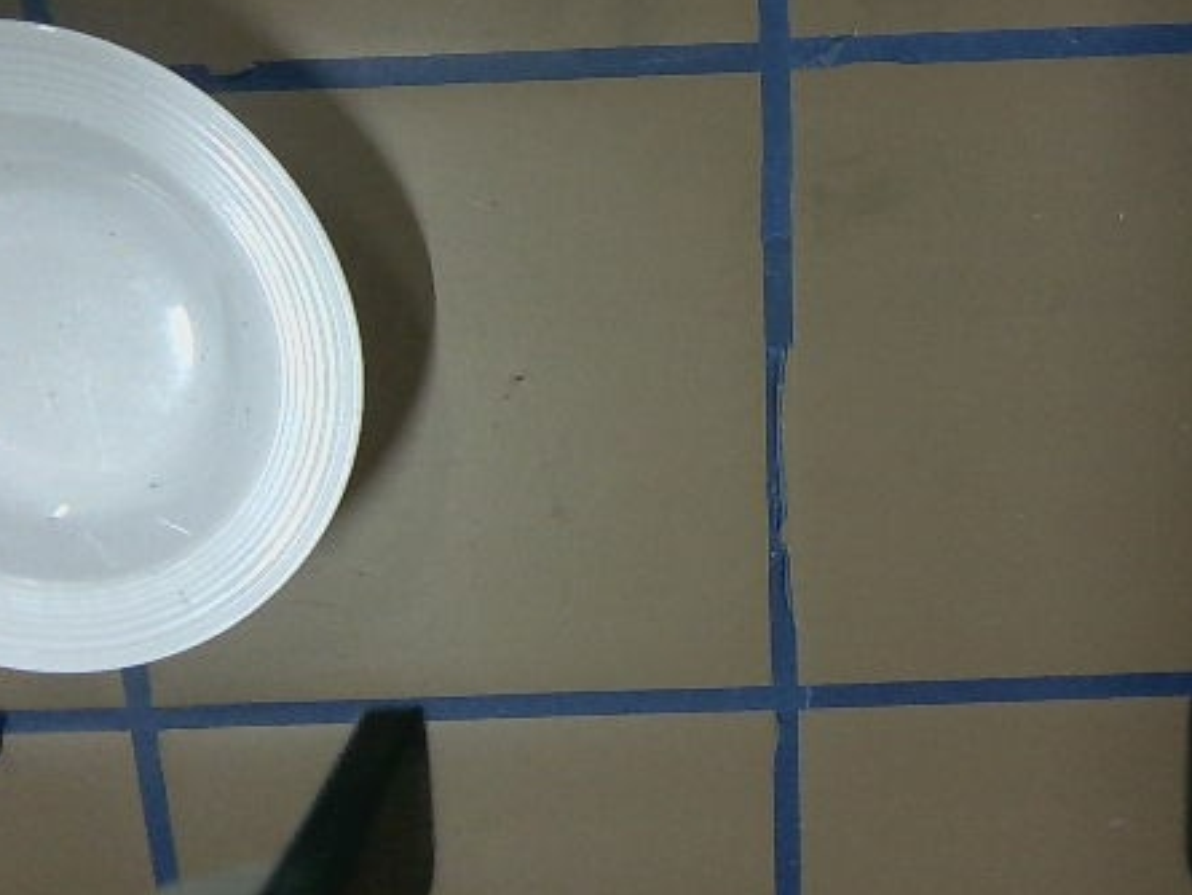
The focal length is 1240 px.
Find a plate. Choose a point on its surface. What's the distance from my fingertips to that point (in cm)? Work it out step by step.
Where the fingertips would meet: at (801, 736), depth ≈ 16.0 cm
Plate: at (70, 347), depth ≈ 43.2 cm
Forward = object depth − fingertip depth = 43.2 − 16.0 = 27.2 cm
Right of the fingertips ≈ -23.7 cm
Down from the fingertips ≈ -3.3 cm
Distance = √(forward² + right² + down²) = √(27.2² + (-23.7)² + (-3.3)²) = 36.2 cm
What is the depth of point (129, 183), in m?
0.41
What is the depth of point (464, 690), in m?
0.47
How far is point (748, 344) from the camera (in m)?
0.44
